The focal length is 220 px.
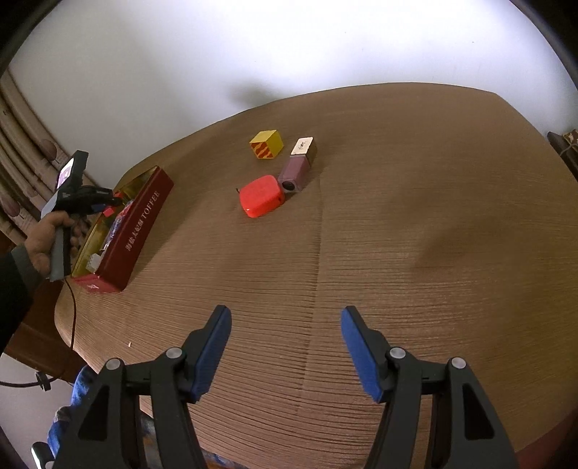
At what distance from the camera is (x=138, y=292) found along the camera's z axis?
0.25 m

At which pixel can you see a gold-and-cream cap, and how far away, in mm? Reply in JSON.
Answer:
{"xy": [303, 147], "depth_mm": 256}

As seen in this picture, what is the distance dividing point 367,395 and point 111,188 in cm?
107.5

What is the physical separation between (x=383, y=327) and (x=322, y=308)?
1.94 inches

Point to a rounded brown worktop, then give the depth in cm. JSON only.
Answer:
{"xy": [397, 253], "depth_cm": 16.5}

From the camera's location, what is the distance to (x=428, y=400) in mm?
97

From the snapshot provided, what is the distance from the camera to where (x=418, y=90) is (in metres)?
0.30

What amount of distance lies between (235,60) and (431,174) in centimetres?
47.1

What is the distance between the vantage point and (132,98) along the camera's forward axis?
0.41 m

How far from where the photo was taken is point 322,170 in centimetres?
25.0

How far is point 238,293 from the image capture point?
0.20 m

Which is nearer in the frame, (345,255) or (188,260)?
(345,255)

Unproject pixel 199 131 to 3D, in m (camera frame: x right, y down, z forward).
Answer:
(-0.238, -0.314, 0.514)

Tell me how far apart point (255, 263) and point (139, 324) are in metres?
0.17

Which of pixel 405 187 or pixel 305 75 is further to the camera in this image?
pixel 305 75

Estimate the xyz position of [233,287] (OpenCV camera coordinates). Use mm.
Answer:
(-49, 38, 200)

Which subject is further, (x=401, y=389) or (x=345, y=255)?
(x=345, y=255)

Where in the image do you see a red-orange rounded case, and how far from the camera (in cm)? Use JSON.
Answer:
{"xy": [262, 195], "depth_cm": 23.7}

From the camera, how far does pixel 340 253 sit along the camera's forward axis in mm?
183

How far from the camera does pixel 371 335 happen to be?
3.24 inches
